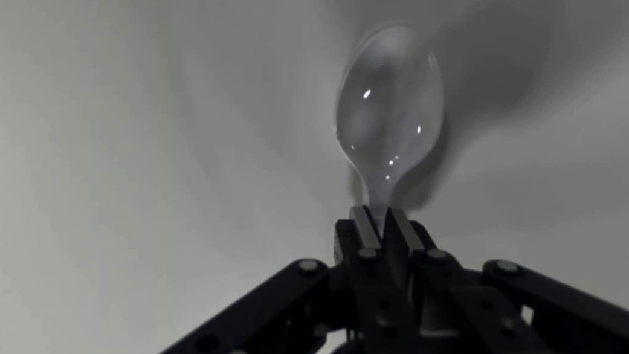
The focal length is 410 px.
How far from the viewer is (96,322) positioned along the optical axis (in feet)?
0.685

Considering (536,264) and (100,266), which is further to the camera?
(100,266)

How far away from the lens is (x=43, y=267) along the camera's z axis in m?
0.201

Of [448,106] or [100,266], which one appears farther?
[100,266]

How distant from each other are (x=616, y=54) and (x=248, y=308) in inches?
5.85

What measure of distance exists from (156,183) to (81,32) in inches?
2.62

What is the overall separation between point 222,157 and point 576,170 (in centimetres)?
13.8

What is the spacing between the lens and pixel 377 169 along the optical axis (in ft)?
0.550

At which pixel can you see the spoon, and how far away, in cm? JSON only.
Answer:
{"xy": [390, 104], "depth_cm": 16.0}

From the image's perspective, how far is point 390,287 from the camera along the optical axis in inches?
4.10

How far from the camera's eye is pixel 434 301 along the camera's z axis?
0.111 m

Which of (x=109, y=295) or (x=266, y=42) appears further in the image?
(x=109, y=295)

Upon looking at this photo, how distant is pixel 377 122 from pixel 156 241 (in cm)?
11.3

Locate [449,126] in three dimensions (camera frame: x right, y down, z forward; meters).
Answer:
(0.051, -0.019, 0.161)

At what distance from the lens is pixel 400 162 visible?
0.167 meters

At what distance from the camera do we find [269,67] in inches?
6.26

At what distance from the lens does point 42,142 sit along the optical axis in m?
0.178

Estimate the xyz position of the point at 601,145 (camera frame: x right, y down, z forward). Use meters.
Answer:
(0.106, -0.011, 0.158)
